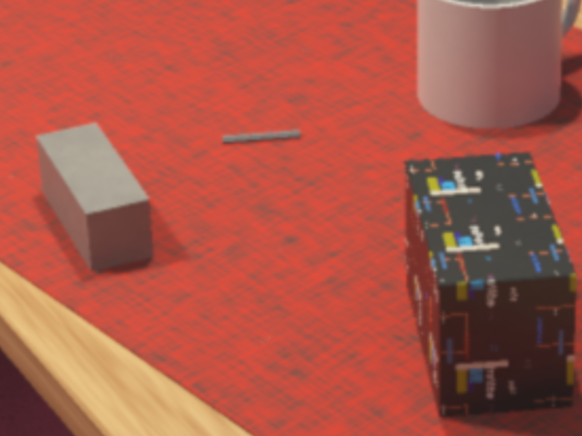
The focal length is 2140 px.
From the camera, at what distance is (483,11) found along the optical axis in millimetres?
1251

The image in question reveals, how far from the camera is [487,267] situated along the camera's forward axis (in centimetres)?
101.8

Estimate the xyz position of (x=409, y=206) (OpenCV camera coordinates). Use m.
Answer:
(0.061, -0.006, 1.102)

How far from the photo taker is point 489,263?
102.1cm

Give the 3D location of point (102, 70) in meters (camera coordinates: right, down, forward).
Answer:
(-0.121, -0.095, 1.375)

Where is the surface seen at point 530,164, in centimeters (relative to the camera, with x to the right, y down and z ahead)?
(12.2, -2.8, 110.0)

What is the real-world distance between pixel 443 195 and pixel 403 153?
7.71 inches

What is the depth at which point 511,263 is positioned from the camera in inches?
40.19

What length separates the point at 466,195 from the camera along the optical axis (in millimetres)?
1075

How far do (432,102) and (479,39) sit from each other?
61 mm

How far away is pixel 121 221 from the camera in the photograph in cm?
116.2

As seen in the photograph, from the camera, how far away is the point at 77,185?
1.18 metres

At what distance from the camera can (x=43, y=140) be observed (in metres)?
1.22

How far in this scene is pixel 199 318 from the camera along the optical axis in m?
1.13
